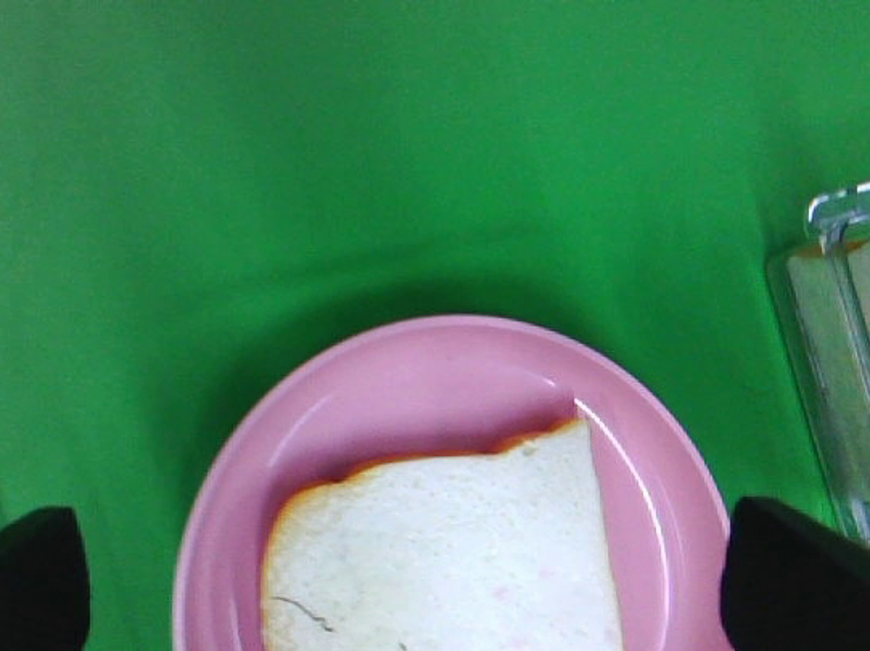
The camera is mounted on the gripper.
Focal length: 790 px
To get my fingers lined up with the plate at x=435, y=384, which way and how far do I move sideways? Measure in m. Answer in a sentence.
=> The side offset from the fingertips to the plate at x=435, y=384 works out to 0.014 meters to the right.
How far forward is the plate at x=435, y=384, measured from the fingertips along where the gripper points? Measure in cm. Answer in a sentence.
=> Along the gripper's pointing direction, the plate at x=435, y=384 lies ahead of the fingertips by 18.1 centimeters.
